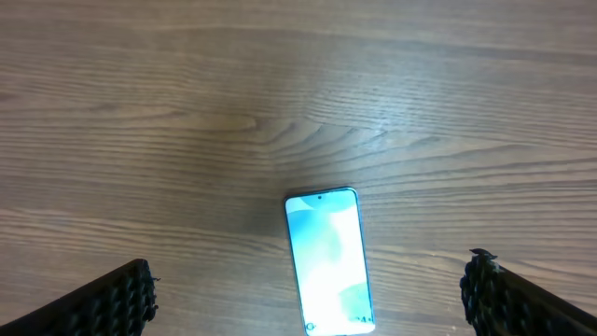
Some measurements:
Is the separation between the phone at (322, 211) and the tool tip below 44 centimetres?
yep
